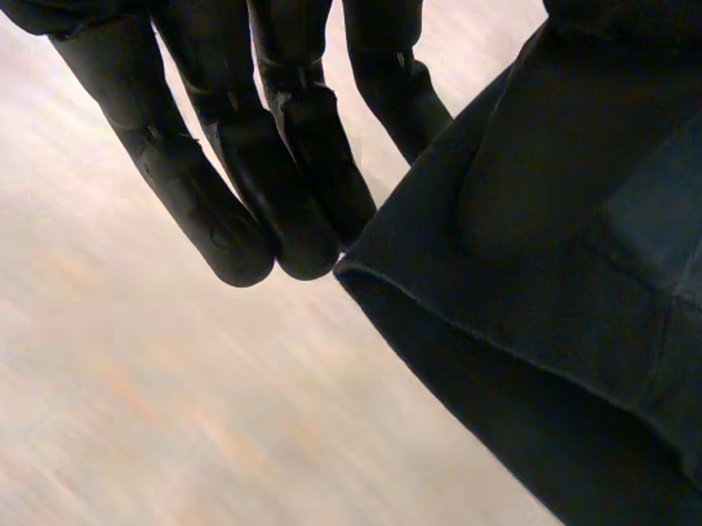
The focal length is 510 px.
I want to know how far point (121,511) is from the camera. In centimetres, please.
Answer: Estimated at 51.5 centimetres.
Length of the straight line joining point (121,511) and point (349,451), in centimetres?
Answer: It's about 24.2 centimetres.
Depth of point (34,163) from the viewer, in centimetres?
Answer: It's roughly 56.0 centimetres from the lens.
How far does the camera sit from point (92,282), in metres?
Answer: The depth is 0.545 metres.
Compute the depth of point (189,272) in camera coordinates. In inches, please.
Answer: It's roughly 21.7 inches from the lens.
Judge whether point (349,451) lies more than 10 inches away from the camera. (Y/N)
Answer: Y
